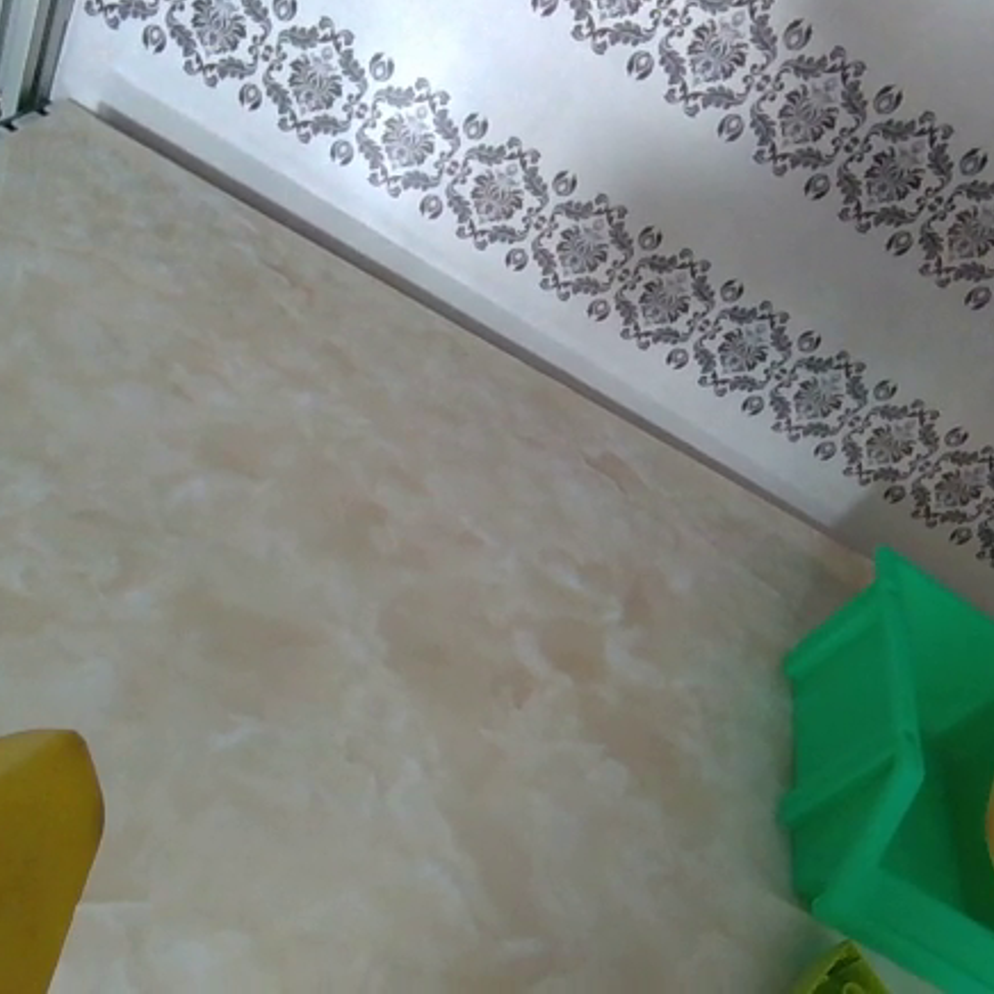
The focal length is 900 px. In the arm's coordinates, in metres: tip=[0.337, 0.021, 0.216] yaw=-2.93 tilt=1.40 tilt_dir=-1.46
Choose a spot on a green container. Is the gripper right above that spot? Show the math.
Green container: at (862, 812)
Where the gripper would land: below the picture
Offset right in the picture ≈ 0.237 m
Offset up in the picture ≈ 0.145 m
Picture right, in the arm's axes = (cos(yaw), sin(yaw)) = (cos(-2.93), sin(-2.93)) = (-0.978, -0.210)
Picture up, in the arm's axes = (-sin(yaw), cos(yaw)) = (0.210, -0.978)
Move = offset right × picture right + offset up × picture up = 0.237 × (-0.978, -0.210) + 0.145 × (0.210, -0.978) = (-0.201, -0.192) m
Target = tip + move = (0.337, 0.021) + (-0.201, -0.192) = (0.136, -0.171) m
Length of the move = √((-0.201)² + (-0.192)²) = 0.278 m
Lined up (within 0.02 m)? 0.278 ≥ 0.02, so no
